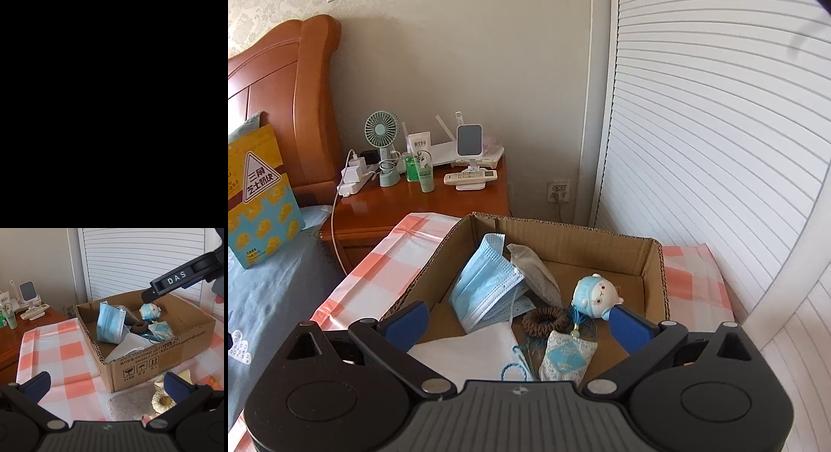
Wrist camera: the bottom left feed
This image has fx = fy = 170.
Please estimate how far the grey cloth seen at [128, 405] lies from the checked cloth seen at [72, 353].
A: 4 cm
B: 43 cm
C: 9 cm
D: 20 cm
D: 20 cm
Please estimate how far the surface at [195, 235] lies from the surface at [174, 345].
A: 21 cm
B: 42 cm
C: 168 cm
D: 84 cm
B: 42 cm
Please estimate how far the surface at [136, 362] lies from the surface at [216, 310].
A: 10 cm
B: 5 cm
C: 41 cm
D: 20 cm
C: 41 cm
